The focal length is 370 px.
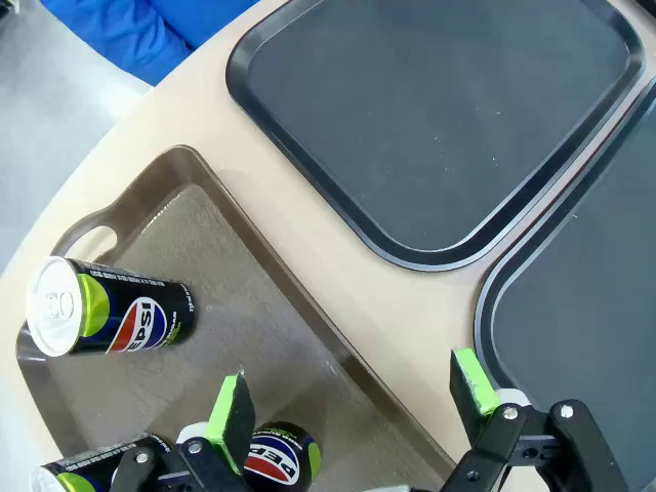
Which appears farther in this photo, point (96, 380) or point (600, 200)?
point (96, 380)

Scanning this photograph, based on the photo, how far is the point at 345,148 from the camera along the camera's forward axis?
257 millimetres

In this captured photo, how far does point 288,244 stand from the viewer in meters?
0.256

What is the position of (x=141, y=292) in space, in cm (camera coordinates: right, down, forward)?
(-10.7, 2.4, 19.5)

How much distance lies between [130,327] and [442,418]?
0.202m

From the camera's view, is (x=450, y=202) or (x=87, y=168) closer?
(x=450, y=202)

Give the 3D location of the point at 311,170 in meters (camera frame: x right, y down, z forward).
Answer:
(-0.012, -0.057, 0.258)

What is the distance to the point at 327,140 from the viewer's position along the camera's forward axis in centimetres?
26.0

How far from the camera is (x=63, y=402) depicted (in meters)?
0.272

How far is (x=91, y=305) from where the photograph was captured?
15.0 cm

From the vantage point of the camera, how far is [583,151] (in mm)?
227

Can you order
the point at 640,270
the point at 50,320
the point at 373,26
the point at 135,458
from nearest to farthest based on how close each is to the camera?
the point at 135,458 < the point at 50,320 < the point at 640,270 < the point at 373,26

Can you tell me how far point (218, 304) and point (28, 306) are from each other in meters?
0.134

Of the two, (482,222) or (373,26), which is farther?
(373,26)

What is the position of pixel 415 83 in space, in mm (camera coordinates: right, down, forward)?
(66, -126, 254)

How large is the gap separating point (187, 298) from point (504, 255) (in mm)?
220

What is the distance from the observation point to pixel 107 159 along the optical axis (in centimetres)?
29.8

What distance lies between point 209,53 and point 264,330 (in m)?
0.247

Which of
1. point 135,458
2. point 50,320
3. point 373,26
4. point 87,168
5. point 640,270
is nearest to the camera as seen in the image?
point 135,458

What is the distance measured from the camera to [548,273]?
222 mm

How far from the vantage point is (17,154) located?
1.245m

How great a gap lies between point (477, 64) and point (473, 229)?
0.438ft

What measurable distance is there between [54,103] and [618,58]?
1.823m
